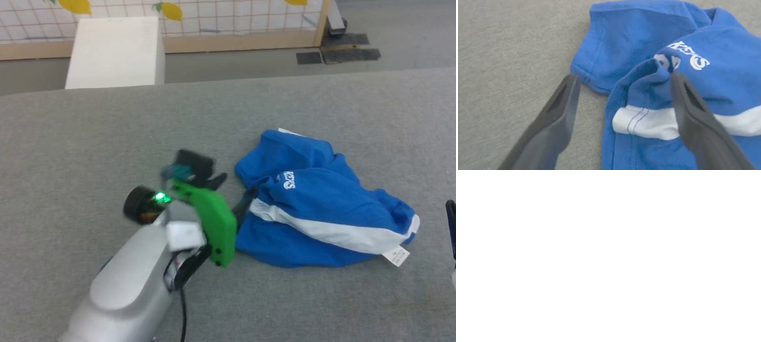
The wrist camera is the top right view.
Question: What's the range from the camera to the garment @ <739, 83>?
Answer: It's about 17.1 centimeters away.

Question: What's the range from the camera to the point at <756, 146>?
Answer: It's about 19.6 centimeters away.

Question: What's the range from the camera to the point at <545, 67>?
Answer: It's about 22.3 centimeters away.

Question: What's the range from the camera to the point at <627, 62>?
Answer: It's about 21.7 centimeters away.

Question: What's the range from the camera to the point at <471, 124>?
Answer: It's about 18.7 centimeters away.

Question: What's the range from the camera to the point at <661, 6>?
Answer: It's about 22.4 centimeters away.

